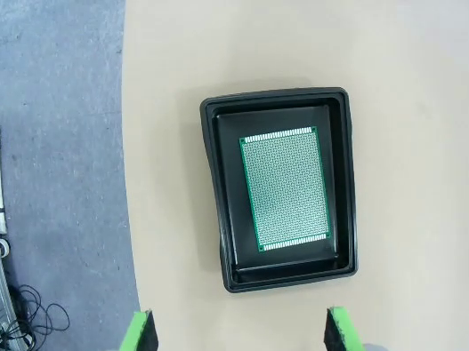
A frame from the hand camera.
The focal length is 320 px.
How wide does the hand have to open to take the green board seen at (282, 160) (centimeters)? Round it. About 8 centimeters, judging by the image.
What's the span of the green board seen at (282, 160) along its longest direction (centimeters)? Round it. Looks like 12 centimeters.
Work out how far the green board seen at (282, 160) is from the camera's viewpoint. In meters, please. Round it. I'd say 0.32 meters.
